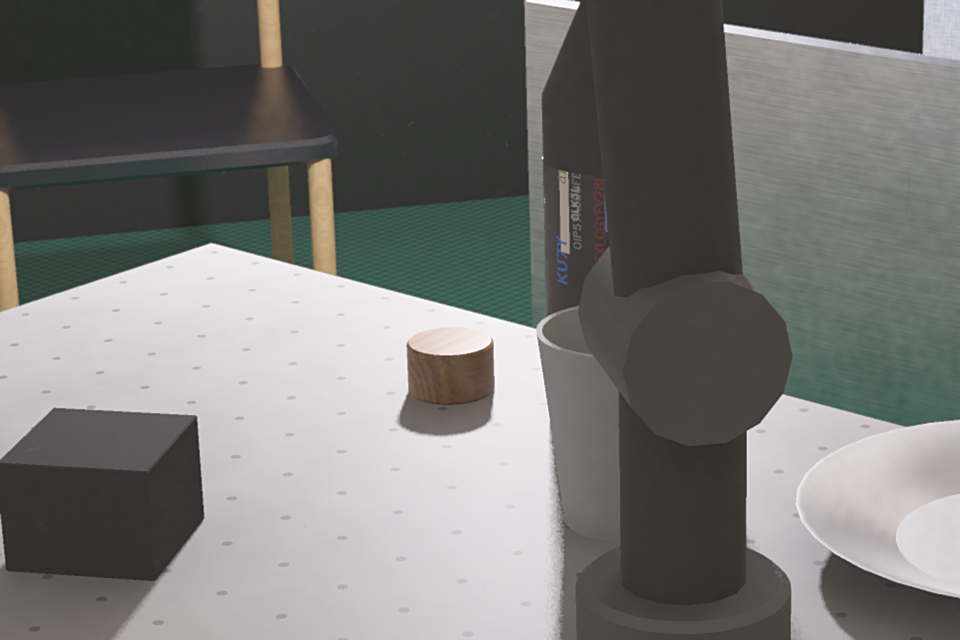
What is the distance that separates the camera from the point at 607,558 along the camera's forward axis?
1.16 m

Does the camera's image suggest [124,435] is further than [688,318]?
Yes

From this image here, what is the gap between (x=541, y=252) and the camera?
2.03m

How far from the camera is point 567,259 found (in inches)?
53.92

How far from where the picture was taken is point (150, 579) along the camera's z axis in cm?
122.8

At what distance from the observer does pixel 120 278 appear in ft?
5.53

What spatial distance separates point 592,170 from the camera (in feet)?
4.41

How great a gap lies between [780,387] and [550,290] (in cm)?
33.9

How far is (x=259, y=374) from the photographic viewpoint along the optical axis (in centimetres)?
150.2

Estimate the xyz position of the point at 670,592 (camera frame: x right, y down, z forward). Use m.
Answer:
(0.084, 0.121, 1.105)

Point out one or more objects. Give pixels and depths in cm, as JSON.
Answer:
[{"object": "box", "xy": [101, 493], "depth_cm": 121.8}]

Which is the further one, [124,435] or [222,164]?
[222,164]

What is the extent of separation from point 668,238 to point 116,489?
0.33 m

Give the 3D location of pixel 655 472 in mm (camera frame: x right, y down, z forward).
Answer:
(76, 66, 1088)

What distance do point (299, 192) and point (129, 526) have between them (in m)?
3.04

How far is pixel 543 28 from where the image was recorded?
1.97 meters

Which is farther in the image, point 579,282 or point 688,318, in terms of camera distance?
point 579,282

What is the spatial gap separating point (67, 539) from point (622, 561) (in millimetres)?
288
